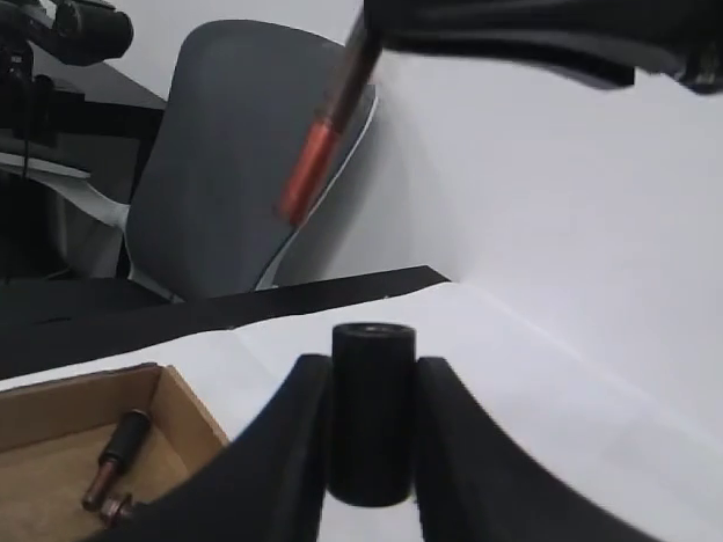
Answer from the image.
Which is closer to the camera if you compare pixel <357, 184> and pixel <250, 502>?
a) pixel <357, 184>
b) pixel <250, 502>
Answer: b
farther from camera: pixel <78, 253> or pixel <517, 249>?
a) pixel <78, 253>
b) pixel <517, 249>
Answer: a
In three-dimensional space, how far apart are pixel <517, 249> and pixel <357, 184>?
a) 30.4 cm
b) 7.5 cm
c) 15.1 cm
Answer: a
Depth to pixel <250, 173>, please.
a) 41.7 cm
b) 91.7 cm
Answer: b
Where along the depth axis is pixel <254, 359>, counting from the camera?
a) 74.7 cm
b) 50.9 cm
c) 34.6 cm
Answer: b
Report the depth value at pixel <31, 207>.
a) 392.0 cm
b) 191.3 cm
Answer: b
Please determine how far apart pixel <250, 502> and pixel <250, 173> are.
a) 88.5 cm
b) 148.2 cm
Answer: a
